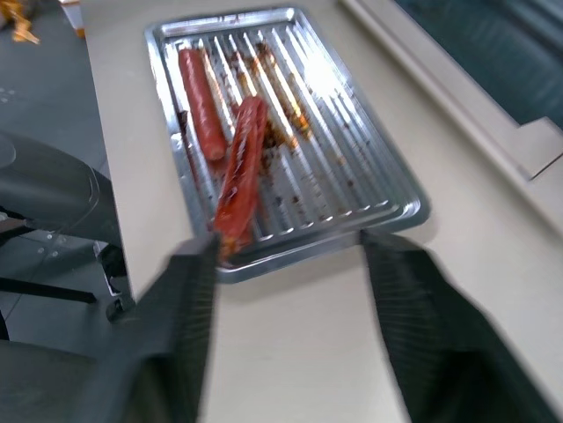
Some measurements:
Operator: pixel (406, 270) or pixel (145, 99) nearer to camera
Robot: pixel (406, 270)
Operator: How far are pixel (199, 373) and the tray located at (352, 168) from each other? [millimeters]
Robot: 214
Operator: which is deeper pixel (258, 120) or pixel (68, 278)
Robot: pixel (68, 278)
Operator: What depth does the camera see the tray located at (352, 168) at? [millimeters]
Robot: 261
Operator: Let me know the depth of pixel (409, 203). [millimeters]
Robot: 243
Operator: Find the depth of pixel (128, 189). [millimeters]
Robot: 244
